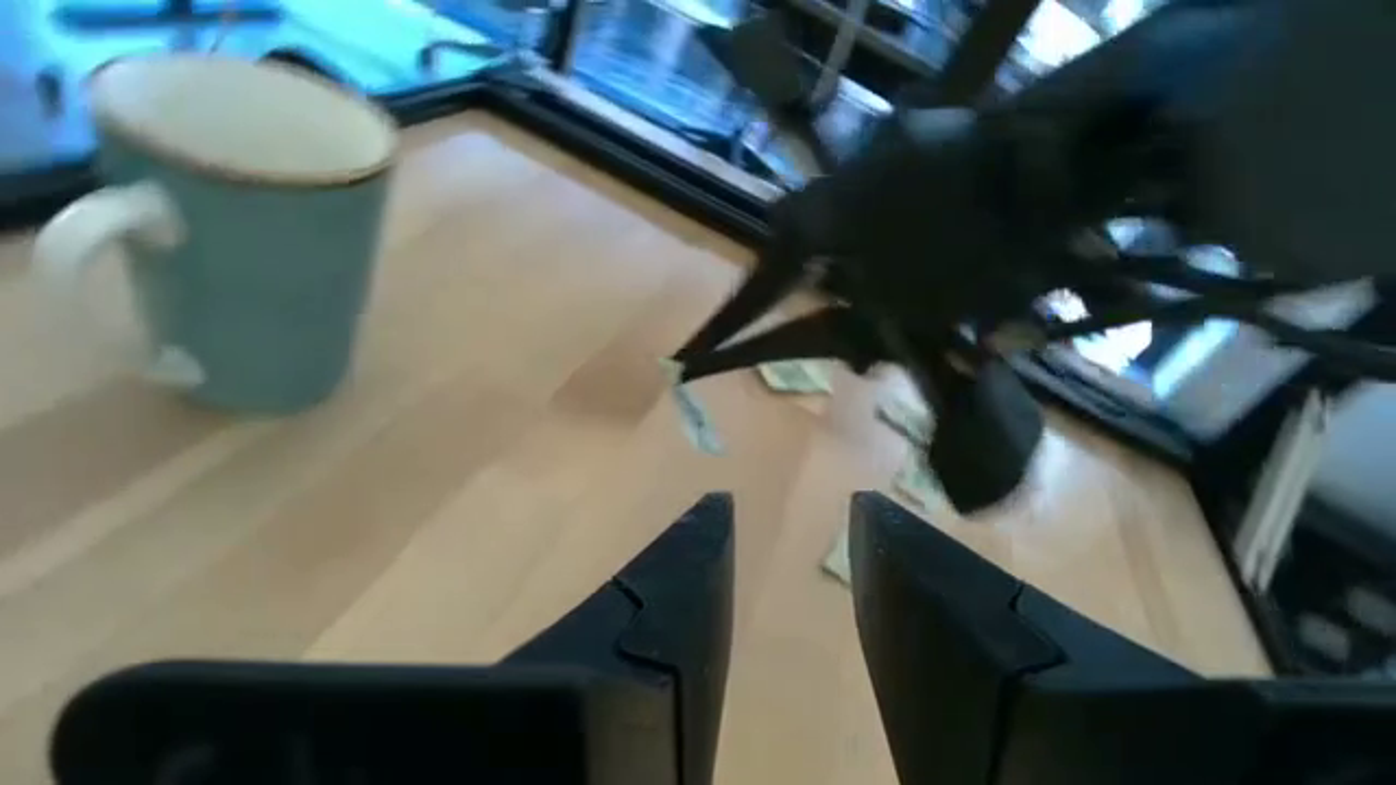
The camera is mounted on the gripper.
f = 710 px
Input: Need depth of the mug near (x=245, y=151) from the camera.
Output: 23.3 centimetres
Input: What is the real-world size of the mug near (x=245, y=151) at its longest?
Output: 13.0 centimetres
